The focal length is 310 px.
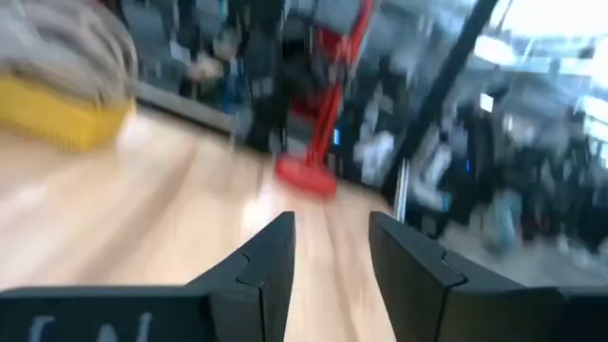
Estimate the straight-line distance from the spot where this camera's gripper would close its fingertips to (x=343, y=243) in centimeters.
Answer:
44.9

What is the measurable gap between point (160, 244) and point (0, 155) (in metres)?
0.236

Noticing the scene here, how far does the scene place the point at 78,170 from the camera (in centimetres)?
41.7

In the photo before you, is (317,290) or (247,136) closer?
(317,290)

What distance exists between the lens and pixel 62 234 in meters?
0.308

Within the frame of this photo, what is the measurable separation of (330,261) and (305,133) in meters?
0.352

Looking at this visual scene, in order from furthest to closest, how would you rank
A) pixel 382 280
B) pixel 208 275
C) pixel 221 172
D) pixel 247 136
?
pixel 247 136, pixel 221 172, pixel 382 280, pixel 208 275

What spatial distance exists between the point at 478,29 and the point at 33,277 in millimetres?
847

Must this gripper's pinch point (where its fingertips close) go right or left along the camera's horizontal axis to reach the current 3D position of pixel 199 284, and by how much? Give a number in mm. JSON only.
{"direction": "left", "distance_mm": 31}

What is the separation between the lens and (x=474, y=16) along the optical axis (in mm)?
672

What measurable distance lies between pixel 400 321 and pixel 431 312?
0.019m

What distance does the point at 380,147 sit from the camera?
0.793 metres

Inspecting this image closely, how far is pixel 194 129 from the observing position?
77.0cm

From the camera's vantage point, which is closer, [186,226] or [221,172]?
[186,226]

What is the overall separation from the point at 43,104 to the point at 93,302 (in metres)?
0.526

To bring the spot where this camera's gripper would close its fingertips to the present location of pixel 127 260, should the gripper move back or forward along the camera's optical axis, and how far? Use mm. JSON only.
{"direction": "forward", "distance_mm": 203}

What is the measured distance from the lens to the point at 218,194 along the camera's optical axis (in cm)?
52.0

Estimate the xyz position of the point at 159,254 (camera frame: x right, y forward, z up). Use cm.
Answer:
(-16.3, 33.9, -8.9)

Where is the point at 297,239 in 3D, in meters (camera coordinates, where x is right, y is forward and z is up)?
(-0.014, 0.492, -0.105)

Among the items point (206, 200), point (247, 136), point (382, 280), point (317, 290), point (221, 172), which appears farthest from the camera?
point (247, 136)

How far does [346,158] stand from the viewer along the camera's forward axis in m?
0.804

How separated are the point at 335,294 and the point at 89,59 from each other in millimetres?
468

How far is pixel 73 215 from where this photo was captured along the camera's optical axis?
0.339 m

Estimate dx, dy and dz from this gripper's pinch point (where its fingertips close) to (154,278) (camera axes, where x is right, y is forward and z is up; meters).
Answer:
(-0.163, 0.197, -0.086)

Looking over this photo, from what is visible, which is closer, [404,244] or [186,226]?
[404,244]

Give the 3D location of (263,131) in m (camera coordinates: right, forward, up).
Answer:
(-0.103, 0.741, 0.102)

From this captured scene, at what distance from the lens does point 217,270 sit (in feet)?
0.212
